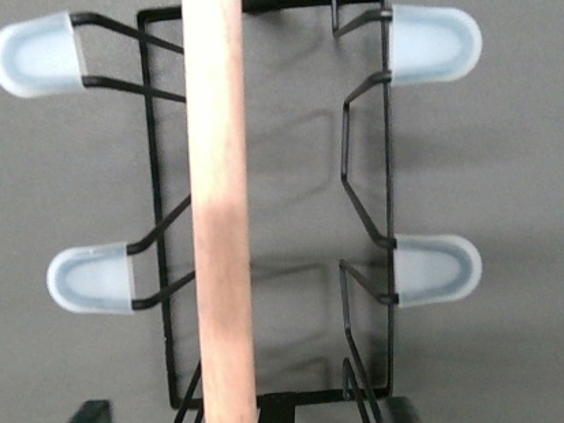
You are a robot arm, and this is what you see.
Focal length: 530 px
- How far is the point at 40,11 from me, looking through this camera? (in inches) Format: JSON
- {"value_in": 11.6}
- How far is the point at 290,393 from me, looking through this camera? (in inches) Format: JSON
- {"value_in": 12.3}
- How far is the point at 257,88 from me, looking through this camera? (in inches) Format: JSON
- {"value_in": 11.6}
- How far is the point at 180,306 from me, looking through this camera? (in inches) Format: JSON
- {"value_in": 12.2}
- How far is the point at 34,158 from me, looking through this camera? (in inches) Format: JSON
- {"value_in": 11.9}
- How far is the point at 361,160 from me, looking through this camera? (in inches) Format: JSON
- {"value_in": 11.7}
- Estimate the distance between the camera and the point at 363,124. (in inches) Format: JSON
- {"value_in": 11.6}
